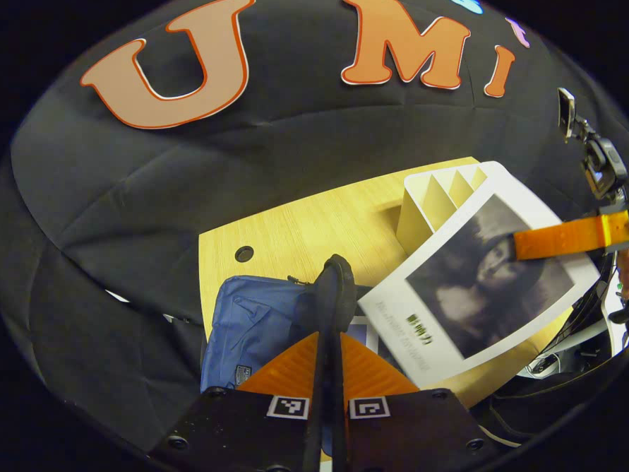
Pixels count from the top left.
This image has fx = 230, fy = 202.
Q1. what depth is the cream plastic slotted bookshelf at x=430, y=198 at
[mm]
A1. 516 mm

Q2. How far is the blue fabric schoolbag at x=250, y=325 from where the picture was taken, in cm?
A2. 36.8 cm

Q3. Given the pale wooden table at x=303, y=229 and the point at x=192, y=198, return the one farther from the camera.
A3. The pale wooden table at x=303, y=229

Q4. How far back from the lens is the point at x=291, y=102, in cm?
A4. 39.1 cm

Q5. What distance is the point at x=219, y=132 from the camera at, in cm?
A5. 39.8 cm

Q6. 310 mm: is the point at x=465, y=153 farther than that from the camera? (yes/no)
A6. Yes

